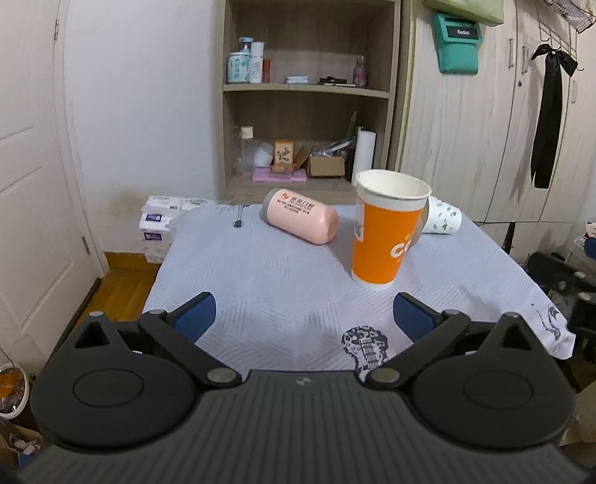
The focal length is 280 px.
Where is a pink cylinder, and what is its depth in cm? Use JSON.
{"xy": [305, 217], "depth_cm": 40.3}
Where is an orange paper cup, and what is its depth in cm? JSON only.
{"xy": [392, 198], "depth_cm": 26.6}
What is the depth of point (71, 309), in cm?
98.9
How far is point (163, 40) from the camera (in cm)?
82.6
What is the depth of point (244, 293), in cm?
31.8
